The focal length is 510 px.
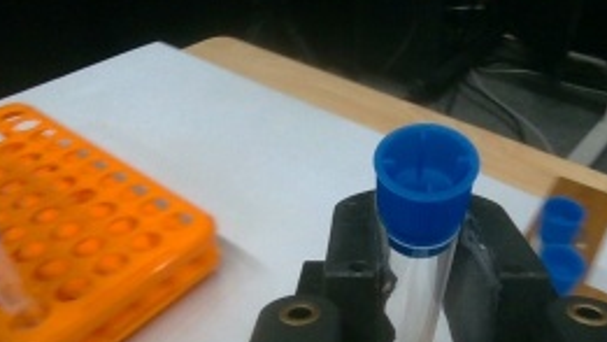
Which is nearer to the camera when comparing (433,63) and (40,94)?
(40,94)

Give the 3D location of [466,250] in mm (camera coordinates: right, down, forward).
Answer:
(27, 13, 80)

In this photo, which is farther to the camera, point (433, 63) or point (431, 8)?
point (433, 63)

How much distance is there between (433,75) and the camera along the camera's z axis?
170.8cm

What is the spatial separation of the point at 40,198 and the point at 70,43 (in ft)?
3.397

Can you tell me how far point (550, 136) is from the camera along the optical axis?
1.579 meters

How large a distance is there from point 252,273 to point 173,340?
0.066m

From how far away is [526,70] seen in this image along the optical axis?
6.381 feet

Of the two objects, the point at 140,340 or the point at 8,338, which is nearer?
the point at 8,338

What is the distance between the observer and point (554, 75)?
1589 mm

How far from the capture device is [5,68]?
114.5cm

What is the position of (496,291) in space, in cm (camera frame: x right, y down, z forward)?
(2.8, 1.8, 7.0)

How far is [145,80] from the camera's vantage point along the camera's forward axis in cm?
57.8

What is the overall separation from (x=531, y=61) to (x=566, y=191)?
6.214 feet

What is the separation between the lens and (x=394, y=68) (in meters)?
1.639

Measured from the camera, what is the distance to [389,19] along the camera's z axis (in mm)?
1549

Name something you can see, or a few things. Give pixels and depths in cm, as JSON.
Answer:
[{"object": "orange rack", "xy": [82, 219], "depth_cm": 32.0}, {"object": "white tabletop", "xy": [256, 140], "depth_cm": 47.2}, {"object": "blue-capped test tube", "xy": [415, 280], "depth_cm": 7.7}, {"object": "wooden rack", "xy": [596, 219], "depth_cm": 23.9}]

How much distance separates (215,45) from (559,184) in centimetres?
53.3
